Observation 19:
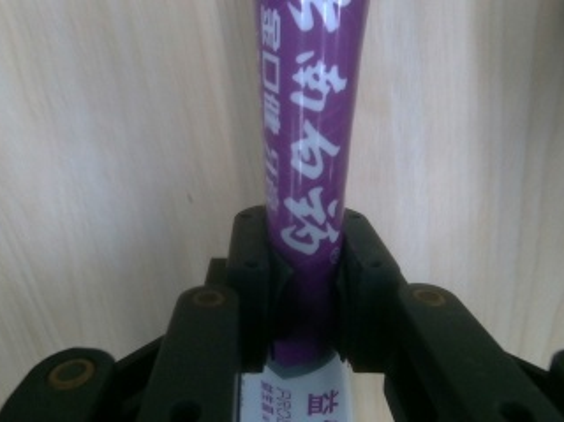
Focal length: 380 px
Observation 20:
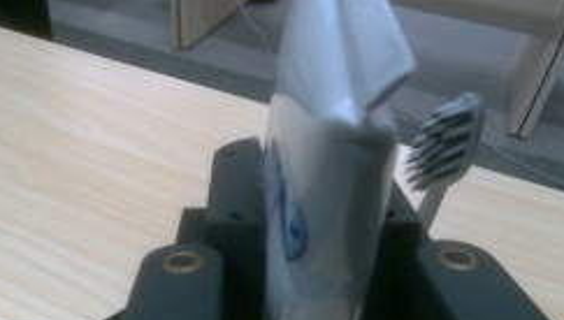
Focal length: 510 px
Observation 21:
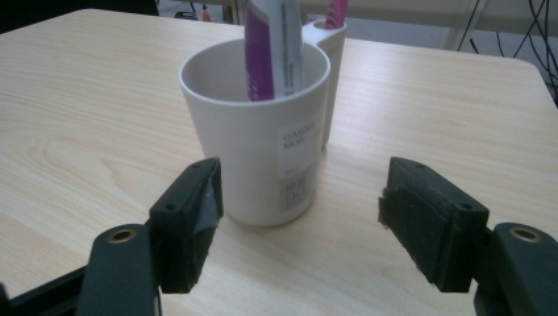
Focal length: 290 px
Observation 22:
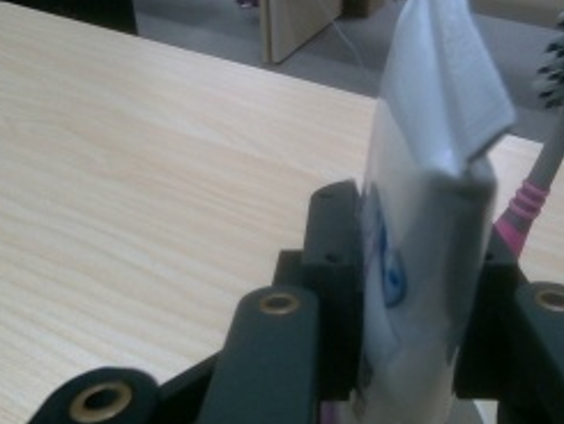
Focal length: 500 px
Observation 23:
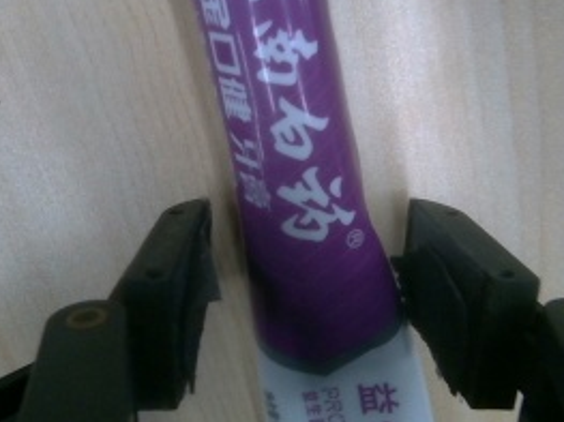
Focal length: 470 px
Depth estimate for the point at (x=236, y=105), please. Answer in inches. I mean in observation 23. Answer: 3 inches
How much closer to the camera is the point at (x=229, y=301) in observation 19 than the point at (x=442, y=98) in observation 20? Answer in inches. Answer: 68 inches
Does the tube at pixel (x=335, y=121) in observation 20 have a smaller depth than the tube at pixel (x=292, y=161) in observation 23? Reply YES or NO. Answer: YES
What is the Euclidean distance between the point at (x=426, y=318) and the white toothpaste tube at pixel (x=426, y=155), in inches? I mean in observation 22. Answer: 1 inch
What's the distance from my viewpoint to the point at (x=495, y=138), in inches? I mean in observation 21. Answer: 10 inches
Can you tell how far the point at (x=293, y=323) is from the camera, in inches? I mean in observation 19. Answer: 3 inches
